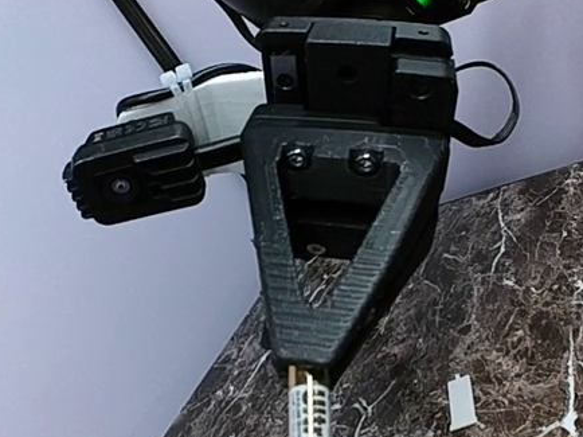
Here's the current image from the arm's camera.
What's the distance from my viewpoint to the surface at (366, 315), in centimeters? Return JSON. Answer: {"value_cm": 11.4}
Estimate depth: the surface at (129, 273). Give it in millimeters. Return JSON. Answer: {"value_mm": 750}
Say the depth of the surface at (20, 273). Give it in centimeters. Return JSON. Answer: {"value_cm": 61.9}
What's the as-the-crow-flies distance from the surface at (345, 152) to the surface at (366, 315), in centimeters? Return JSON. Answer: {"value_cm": 5.1}
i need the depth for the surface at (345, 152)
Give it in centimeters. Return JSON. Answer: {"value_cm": 13.8}
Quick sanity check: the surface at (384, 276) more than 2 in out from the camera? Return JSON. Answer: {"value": true}
